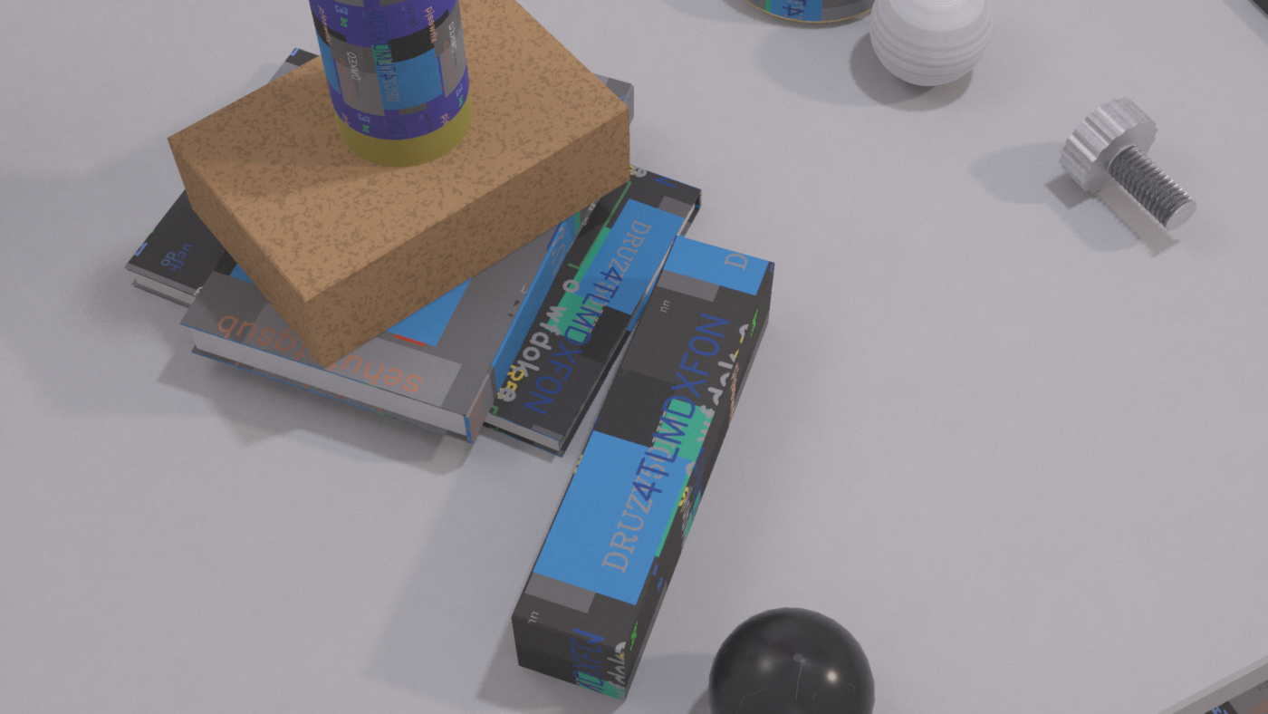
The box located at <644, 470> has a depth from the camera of 57.1 centimetres.
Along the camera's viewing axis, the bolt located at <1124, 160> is 66.7 centimetres out.
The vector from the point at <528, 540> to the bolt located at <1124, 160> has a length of 28.5 centimetres.
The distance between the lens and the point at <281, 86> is 62.3 centimetres.
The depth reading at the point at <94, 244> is 67.8 centimetres.
